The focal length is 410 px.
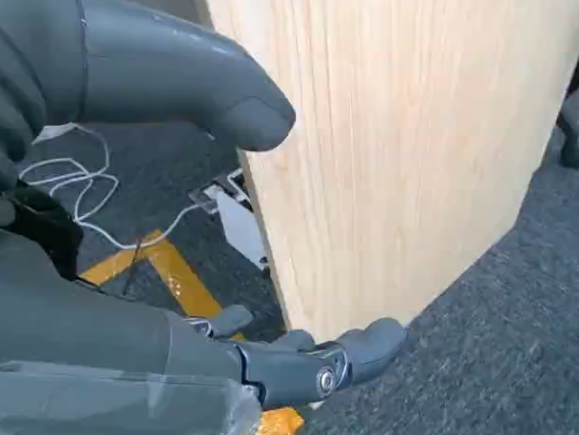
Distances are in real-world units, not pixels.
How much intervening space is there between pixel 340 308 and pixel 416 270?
6.57 inches

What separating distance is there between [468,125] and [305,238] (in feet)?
0.864

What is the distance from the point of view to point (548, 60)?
55.6cm

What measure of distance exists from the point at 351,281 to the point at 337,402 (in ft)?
0.825

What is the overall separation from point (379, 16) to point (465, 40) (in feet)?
0.461

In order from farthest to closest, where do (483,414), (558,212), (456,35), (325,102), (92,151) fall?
(92,151), (558,212), (483,414), (456,35), (325,102)

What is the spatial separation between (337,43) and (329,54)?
0.011m

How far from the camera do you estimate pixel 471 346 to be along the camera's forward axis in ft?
2.244

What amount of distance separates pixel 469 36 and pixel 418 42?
0.082 metres

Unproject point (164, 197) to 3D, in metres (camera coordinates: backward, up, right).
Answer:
(-1.041, 0.050, -0.315)

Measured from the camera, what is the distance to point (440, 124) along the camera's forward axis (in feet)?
1.510

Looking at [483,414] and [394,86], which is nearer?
[394,86]

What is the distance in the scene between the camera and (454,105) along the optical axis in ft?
1.508

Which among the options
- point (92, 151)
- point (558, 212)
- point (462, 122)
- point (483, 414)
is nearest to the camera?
point (462, 122)

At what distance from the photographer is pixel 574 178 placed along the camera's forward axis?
0.938 m

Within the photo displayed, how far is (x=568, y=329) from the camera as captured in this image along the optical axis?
2.251 ft

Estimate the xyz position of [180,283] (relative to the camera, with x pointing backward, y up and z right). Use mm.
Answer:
(-848, -135, -224)

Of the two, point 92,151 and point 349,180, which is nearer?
point 349,180

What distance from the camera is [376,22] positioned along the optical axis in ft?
1.060

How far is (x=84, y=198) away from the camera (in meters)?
1.065

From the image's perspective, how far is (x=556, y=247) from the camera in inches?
31.84

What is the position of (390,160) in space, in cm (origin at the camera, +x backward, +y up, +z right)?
(-43.2, 6.0, 10.6)

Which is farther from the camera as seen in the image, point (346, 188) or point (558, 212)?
point (558, 212)
